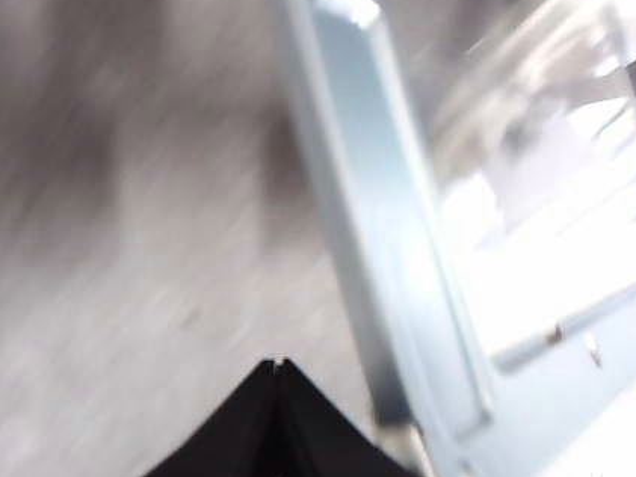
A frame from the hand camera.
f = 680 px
**Question:** Do you think the spot at pixel 166,121 or the spot at pixel 37,360 is closer to the camera?
**Answer:** That's the spot at pixel 37,360.

**Question:** Is the spot at pixel 23,104 in front of the spot at pixel 274,86, as seen from the camera? True or false?
**Answer:** True

**Question:** How far does the camera sit from the spot at pixel 135,350?
**Answer:** Maybe 18.0 centimeters.

**Question:** From this vantage point, how far off is the spot at pixel 331,44?
**Answer:** 19.3 centimeters or so.

